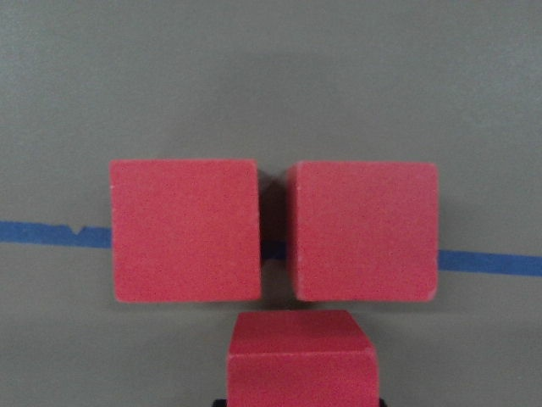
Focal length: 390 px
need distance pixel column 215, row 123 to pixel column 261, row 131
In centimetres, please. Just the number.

2.2

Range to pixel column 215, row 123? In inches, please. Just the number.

7.3

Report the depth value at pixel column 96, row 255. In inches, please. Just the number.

7.3

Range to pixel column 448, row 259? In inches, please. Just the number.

7.5

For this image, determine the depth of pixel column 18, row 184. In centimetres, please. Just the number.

18.1

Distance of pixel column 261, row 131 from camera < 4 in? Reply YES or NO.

NO.

